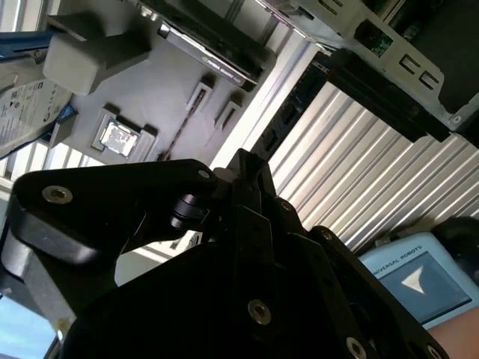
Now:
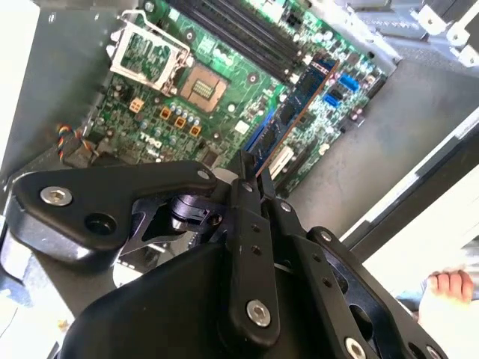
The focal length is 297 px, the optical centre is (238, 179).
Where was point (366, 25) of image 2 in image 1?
out of view
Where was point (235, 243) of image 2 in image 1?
on the gripper
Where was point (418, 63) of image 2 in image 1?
out of view
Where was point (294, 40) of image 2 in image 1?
out of view
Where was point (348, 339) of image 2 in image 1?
on the gripper
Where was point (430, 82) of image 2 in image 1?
out of view
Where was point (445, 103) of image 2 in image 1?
out of view
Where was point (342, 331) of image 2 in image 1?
on the gripper
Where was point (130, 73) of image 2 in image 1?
out of view
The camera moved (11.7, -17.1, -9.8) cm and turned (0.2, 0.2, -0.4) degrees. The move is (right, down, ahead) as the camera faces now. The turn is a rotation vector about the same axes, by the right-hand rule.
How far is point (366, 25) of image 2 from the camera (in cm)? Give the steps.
In image 1: out of view, so can't triangulate
Depth by eye ≈ 28.2 cm
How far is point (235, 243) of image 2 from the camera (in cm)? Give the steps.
In image 1: it moves with the camera, so can't triangulate
Depth by eye ≈ 8.2 cm
